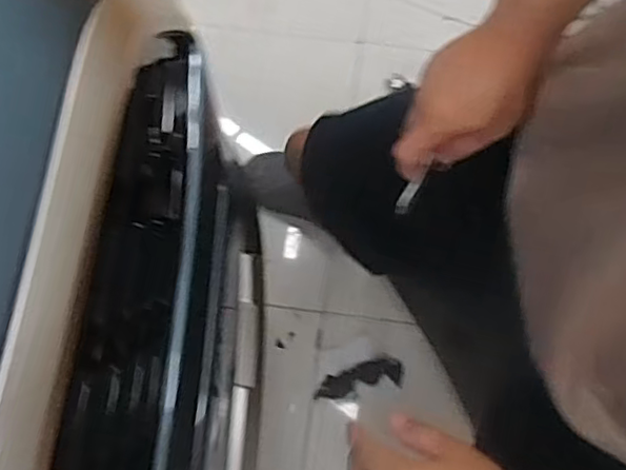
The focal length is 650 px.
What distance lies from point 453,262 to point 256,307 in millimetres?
288

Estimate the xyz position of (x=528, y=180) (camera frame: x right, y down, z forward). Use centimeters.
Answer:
(14.9, -3.7, 44.6)

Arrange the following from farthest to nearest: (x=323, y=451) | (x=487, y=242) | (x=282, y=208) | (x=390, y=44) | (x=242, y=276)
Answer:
(x=390, y=44), (x=282, y=208), (x=323, y=451), (x=242, y=276), (x=487, y=242)

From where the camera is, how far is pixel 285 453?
1.07 meters

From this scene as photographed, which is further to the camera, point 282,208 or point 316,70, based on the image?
point 316,70

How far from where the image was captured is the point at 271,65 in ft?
4.64

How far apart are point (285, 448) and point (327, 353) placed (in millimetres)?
169

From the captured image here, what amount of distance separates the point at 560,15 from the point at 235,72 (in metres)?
1.08

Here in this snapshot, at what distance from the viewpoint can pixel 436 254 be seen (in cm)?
72.0

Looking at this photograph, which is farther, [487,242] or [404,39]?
[404,39]

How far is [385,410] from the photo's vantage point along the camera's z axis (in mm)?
1081

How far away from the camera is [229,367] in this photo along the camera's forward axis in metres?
0.85

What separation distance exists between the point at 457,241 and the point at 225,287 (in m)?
0.32

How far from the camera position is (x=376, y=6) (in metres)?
1.37

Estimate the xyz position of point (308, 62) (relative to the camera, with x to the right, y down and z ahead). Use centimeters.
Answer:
(-0.9, -37.1, 140.4)

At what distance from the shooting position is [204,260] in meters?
0.86

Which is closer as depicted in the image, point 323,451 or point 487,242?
point 487,242

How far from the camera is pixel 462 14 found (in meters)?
1.35

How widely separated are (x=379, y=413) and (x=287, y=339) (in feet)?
0.65

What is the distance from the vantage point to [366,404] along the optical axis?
1.08 meters

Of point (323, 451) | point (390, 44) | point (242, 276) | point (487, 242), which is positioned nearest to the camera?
point (487, 242)

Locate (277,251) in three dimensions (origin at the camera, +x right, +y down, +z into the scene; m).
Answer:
(-0.066, 0.030, 1.204)

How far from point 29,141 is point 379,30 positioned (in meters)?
0.72
